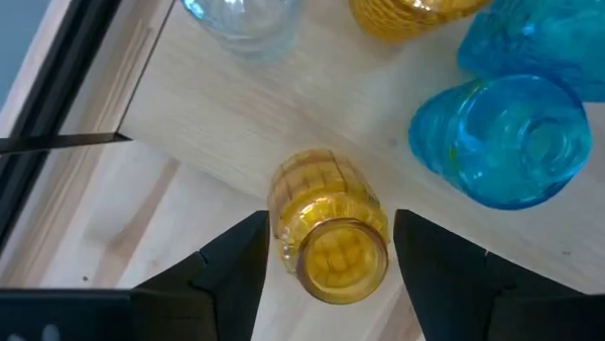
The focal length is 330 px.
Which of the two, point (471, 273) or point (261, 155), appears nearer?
point (471, 273)

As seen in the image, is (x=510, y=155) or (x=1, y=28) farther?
(x=1, y=28)

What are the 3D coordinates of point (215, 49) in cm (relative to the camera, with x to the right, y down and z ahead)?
(-5.7, -7.9, 21.5)

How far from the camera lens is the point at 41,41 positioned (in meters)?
0.238

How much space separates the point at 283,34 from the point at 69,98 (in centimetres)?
18.0

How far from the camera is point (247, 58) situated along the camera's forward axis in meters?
0.210

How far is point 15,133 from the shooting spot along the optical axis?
0.248 m

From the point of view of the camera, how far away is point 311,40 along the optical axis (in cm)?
21.7

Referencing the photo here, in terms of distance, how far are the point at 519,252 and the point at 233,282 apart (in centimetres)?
26.1

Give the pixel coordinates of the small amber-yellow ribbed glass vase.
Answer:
[328,227]

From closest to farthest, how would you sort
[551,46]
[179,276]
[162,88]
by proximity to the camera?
[179,276] → [551,46] → [162,88]

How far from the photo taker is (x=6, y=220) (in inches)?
10.45

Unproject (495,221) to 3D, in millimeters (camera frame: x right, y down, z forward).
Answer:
(146, 39, 244)

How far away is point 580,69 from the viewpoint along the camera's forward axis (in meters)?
0.137

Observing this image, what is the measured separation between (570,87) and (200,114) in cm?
20.6

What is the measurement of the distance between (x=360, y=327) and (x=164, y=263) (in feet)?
0.610

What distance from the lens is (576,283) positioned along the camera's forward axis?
25.5 cm

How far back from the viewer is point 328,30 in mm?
216
